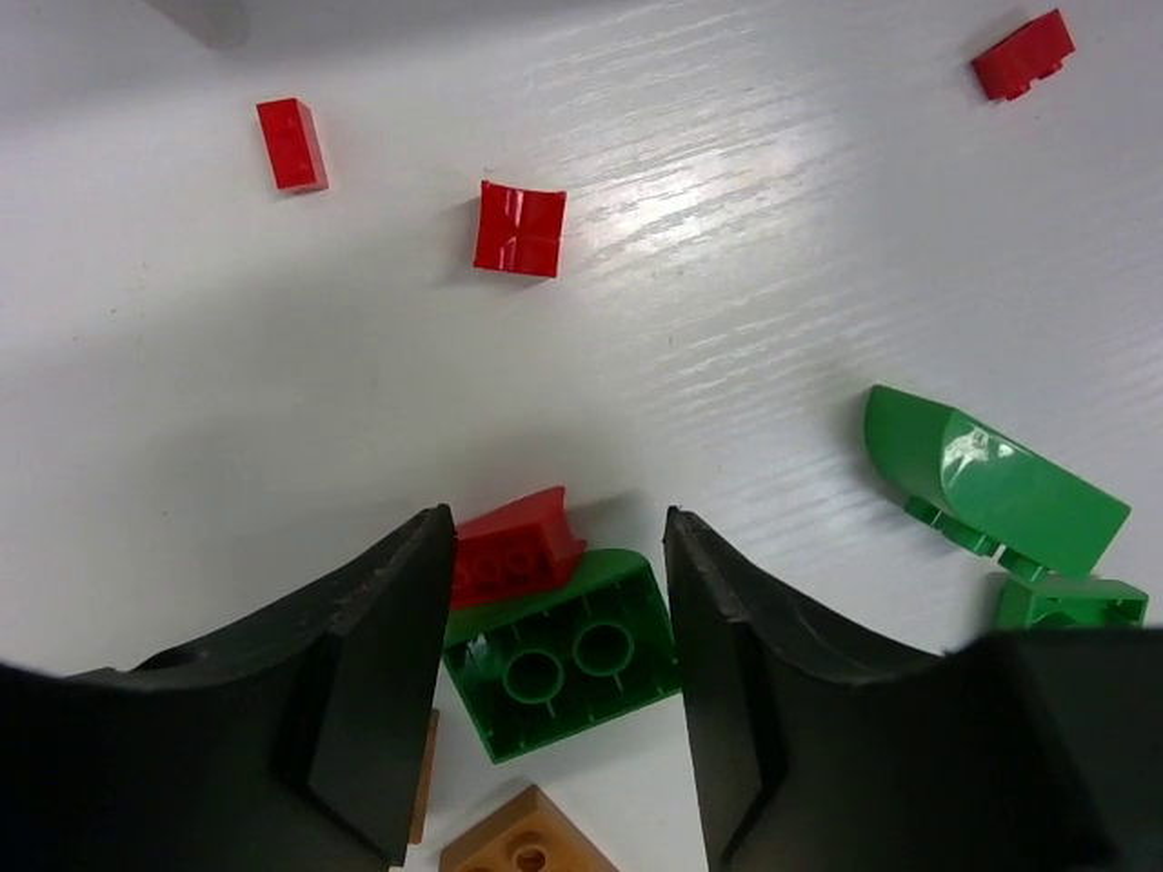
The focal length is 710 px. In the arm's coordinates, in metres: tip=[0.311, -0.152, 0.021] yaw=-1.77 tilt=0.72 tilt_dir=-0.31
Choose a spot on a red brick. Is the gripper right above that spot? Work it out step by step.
Red brick: pixel (515, 544)
Where the gripper would land: (556, 525)
Gap right in the image ~ -0.009 m
Gap up in the image ~ -0.002 m
Image right, in the arm's axes = (cos(yaw), sin(yaw)) = (cos(-1.77), sin(-1.77)) = (-0.198, -0.980)
Image up, in the arm's axes = (-sin(yaw), cos(yaw)) = (0.980, -0.198)
Move = gap right * image right + gap up * image up = -0.009 * (-0.198, -0.980) + (-0.002) * (0.980, -0.198) = (0.000, 0.009) m
Target = tip + move = (0.311, -0.152) + (0.000, 0.009) = (0.311, -0.143) m
Distance to move = sqrt(0.000**2 + 0.009**2) = 0.009 m
Lined up (within 0.02 m)? 0.009 < 0.02, so yes
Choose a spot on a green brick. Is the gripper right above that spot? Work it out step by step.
Green brick: pixel (567, 671)
Where the gripper would land: (556, 525)
Gap right in the image ~ 0.002 m
Gap up in the image ~ -0.030 m
Image right, in the arm's axes = (cos(yaw), sin(yaw)) = (cos(-1.77), sin(-1.77)) = (-0.198, -0.980)
Image up, in the arm's axes = (-sin(yaw), cos(yaw)) = (0.980, -0.198)
Move = gap right * image right + gap up * image up = 0.002 * (-0.198, -0.980) + (-0.030) * (0.980, -0.198) = (-0.030, 0.004) m
Target = tip + move = (0.311, -0.152) + (-0.030, 0.004) = (0.281, -0.148) m
Distance to move = sqrt((-0.030)**2 + 0.004**2) = 0.030 m
Lined up (within 0.02 m)? 0.030 >= 0.02, so no
